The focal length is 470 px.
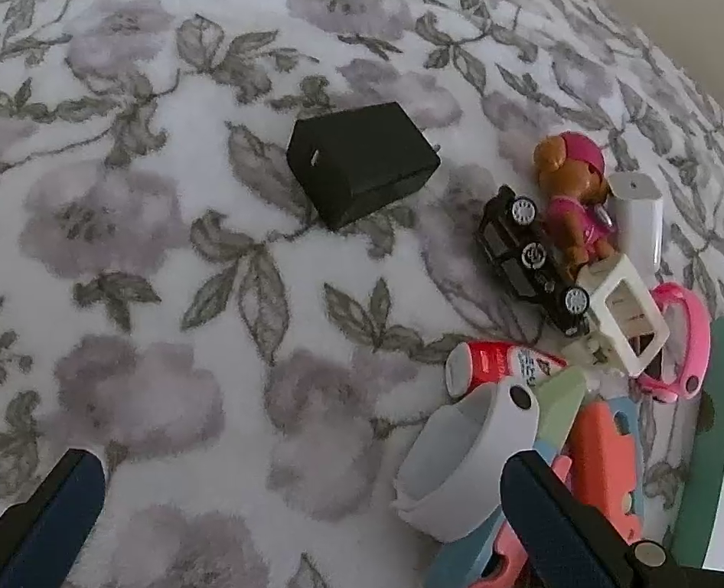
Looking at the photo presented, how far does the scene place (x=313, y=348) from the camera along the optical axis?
177 millimetres

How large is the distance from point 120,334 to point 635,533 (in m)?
0.238

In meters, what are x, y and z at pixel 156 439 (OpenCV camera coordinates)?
(-0.072, 0.052, 0.149)

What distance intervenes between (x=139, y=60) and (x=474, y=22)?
20.6 centimetres

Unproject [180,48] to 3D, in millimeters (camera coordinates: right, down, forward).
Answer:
(-90, -130, 209)

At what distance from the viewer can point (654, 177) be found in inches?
11.05

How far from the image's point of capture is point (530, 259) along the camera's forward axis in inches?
7.41

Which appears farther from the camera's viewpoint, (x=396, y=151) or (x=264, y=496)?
(x=396, y=151)

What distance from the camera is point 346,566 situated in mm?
153

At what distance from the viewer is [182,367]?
0.527 ft

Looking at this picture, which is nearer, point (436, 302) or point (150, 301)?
point (150, 301)

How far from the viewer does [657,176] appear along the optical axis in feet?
0.926

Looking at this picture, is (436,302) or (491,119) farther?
(491,119)

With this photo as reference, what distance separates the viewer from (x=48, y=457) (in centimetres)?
13.5

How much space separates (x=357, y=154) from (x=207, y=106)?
0.264 feet

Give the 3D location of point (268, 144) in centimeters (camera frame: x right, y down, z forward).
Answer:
(-4.1, -6.8, 20.2)

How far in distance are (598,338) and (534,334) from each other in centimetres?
3.1

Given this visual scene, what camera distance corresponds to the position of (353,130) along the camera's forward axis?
7.26 inches

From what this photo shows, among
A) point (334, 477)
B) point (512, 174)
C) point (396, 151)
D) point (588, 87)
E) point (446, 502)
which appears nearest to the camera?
point (446, 502)

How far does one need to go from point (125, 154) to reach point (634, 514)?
0.281 meters

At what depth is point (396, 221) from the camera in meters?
0.207

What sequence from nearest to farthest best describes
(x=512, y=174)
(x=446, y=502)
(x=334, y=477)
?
(x=446, y=502) → (x=334, y=477) → (x=512, y=174)
